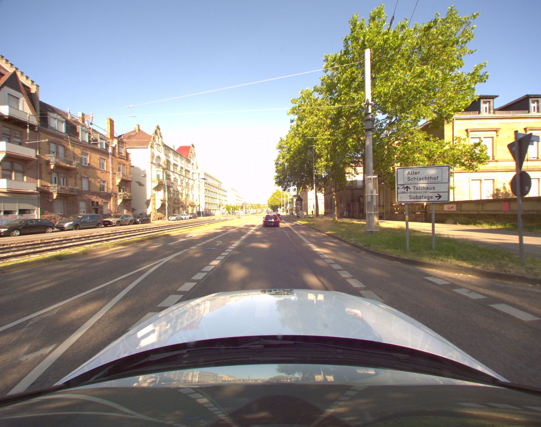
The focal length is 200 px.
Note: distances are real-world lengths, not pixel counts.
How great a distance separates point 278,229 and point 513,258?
15169 millimetres

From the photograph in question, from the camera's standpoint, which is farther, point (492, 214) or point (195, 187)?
point (195, 187)

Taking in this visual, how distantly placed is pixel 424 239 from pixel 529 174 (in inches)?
804

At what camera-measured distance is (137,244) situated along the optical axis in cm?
1003

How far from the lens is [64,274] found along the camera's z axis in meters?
5.16

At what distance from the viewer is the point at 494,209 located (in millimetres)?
12980

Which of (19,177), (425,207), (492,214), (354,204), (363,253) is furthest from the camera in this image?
(354,204)

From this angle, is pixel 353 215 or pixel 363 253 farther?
pixel 353 215

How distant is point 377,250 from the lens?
7520 mm

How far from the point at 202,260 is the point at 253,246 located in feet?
9.94

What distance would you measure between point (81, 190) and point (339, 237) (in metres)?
34.9

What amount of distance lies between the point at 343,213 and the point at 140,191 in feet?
140

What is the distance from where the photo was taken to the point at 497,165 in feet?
60.4

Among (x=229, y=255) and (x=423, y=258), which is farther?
(x=229, y=255)

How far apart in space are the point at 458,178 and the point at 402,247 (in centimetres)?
1700

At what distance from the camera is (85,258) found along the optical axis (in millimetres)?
7025

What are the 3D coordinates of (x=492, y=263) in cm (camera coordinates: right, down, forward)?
(539, 126, 499)

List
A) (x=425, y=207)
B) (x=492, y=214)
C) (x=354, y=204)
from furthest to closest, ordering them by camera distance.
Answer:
1. (x=354, y=204)
2. (x=425, y=207)
3. (x=492, y=214)

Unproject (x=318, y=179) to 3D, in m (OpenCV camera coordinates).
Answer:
(7.51, -5.53, 34.65)

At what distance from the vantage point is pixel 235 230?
1811 cm

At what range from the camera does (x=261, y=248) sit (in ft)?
29.5

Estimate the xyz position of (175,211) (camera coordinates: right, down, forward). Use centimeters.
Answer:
(-2714, -18, 5539)

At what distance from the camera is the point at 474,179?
60.9 ft
